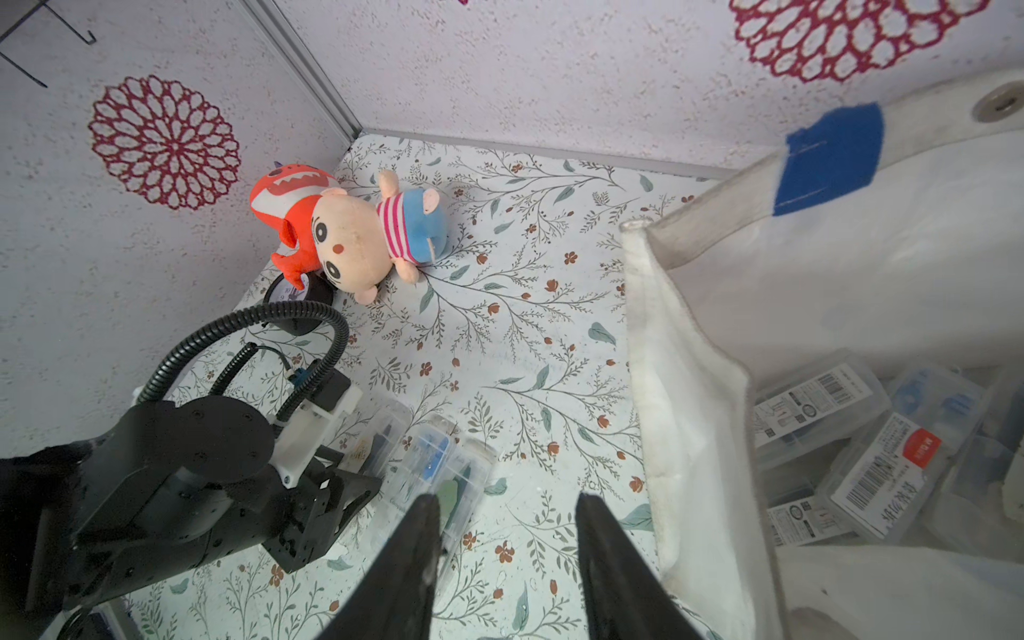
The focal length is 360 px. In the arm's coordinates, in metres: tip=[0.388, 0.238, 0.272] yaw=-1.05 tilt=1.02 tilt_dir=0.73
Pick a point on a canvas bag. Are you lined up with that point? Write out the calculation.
Canvas bag: at (887, 272)
Where the gripper would land if it went straight down: (605, 531)
Offset right in the picture ~ 0.197 m
Offset up in the picture ~ 0.129 m
Picture right, in the arm's axes = (cos(yaw), sin(yaw)) = (cos(-1.05), sin(-1.05)) = (0.498, -0.867)
Picture up, in the arm's axes = (-sin(yaw), cos(yaw)) = (0.867, 0.498)
Move = offset right * picture right + offset up * picture up = 0.197 * (0.498, -0.867) + 0.129 * (0.867, 0.498) = (0.210, -0.107) m
Goal = tip + move = (0.388, 0.238) + (0.210, -0.107) = (0.598, 0.131) m
Length of the move = sqrt(0.210**2 + (-0.107)**2) = 0.236 m
Lined up (within 0.02 m)? 0.236 >= 0.02, so no
